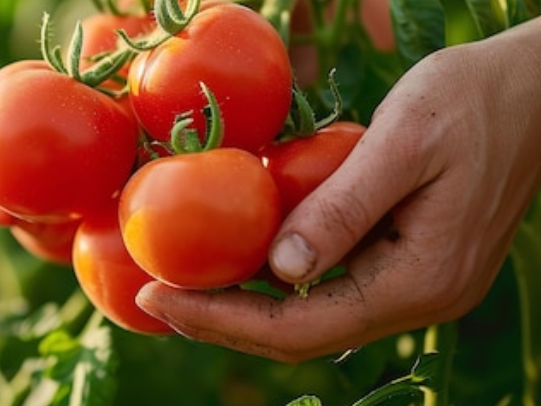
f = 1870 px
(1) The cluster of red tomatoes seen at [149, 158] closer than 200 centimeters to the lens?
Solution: Yes.
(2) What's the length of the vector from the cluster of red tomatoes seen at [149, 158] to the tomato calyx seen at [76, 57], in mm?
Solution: 58 millimeters.
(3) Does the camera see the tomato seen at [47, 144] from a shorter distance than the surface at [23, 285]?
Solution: Yes.
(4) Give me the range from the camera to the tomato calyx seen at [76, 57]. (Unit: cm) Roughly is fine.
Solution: 71 centimeters.
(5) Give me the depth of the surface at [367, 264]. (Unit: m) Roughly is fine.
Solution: 0.69 meters.
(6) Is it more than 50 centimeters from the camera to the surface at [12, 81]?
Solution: Yes.
